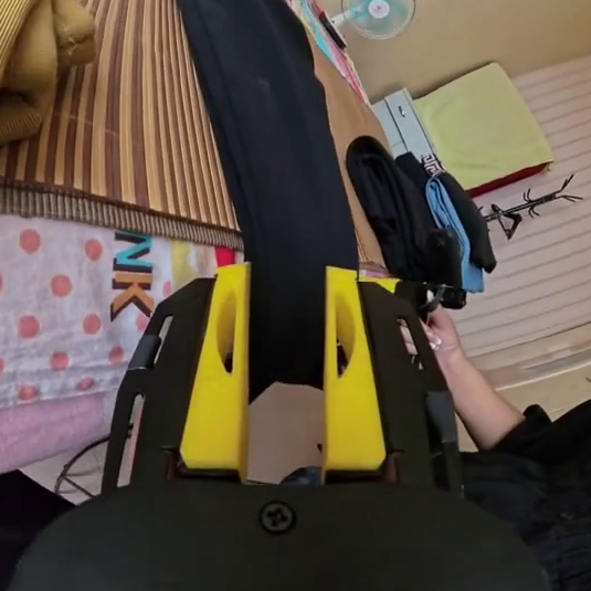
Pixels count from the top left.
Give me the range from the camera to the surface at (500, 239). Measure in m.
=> 2.438 m
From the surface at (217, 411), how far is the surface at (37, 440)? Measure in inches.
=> 5.2 in
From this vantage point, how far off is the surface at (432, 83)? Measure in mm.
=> 2232 mm
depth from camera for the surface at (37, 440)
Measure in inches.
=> 4.6 in
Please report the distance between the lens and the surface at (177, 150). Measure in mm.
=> 191 mm
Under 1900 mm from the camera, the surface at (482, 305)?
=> No
